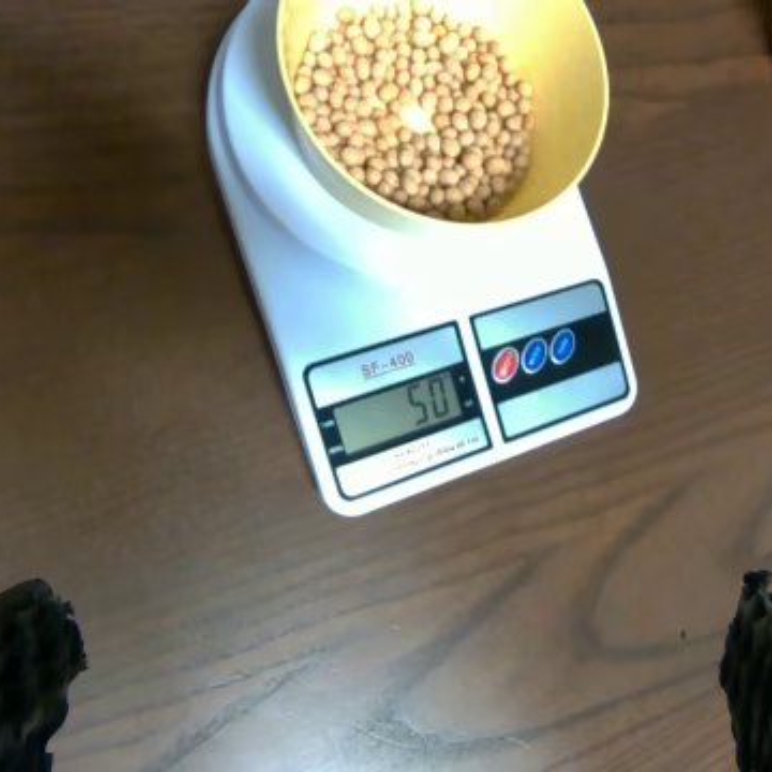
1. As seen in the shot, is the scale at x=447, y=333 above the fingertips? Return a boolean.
True
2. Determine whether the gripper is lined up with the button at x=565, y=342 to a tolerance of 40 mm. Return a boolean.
False
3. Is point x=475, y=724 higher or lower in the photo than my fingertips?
Lower
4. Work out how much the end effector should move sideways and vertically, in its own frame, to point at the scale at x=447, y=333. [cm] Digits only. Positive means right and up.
[+1.6, -3.4]
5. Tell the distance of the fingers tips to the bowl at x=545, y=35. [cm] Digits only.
24.8
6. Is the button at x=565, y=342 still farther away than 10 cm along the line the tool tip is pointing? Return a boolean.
True
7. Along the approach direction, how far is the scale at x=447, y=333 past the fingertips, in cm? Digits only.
19.5
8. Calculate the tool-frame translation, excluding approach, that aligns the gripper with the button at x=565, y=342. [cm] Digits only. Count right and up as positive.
[+6.9, -4.4]
